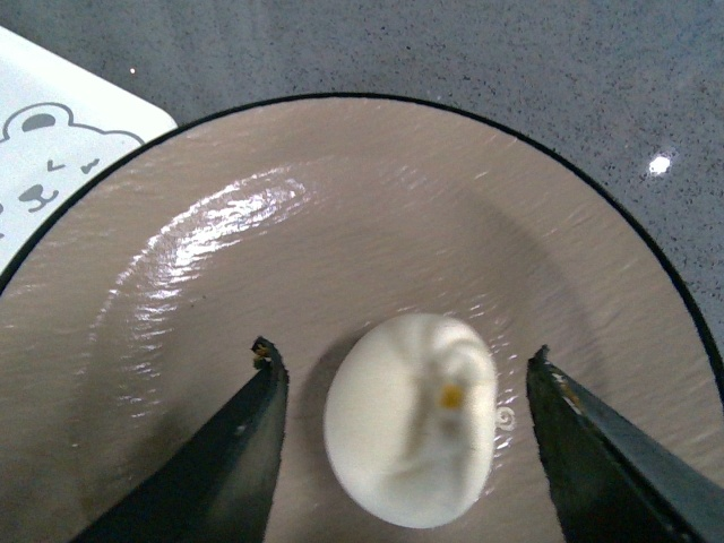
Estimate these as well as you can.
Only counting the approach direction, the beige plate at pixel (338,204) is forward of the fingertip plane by 10 cm.
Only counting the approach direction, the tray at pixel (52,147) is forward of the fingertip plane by 17 cm.
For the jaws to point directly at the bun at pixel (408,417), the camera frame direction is down.
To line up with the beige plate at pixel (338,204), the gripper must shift left.
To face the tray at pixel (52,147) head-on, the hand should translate 18 cm to the left and 1 cm up.
